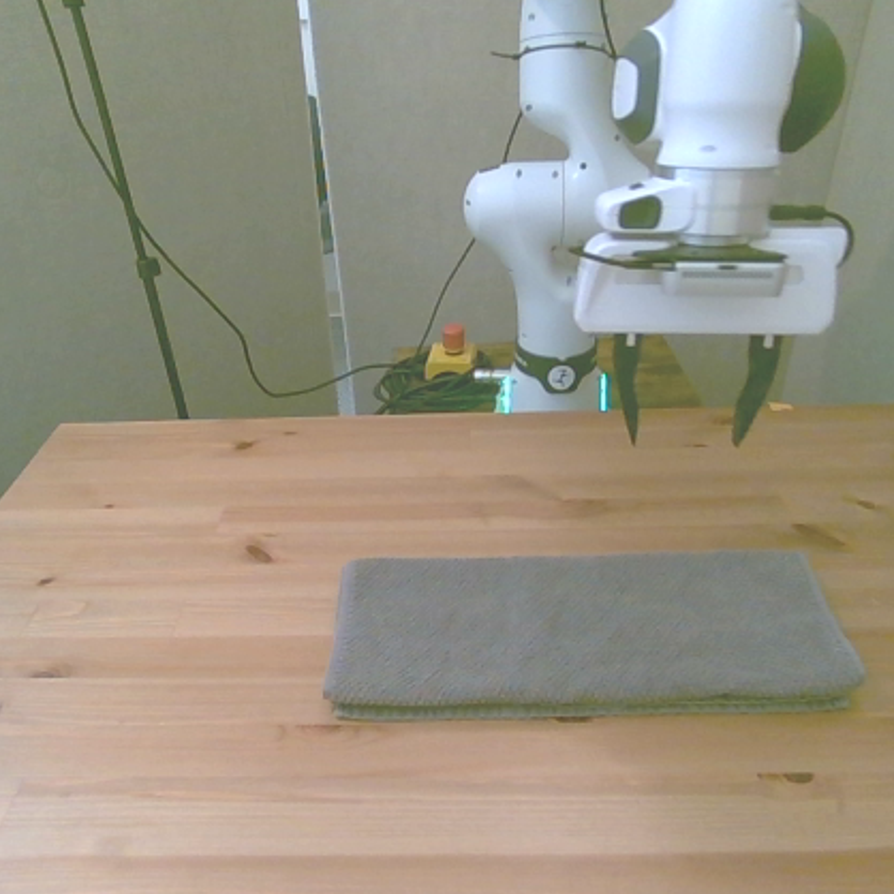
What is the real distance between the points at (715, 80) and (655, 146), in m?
0.111
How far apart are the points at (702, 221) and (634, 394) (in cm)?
15.0
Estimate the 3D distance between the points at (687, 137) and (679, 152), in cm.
1.1
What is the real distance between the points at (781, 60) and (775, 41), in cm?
1.4
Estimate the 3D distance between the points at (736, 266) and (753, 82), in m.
0.131
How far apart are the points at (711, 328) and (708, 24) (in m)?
0.213
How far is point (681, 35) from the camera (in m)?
0.568
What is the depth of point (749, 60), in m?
0.546
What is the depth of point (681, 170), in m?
0.606
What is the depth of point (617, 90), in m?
0.663
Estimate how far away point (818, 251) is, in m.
0.618
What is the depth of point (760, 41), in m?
0.542
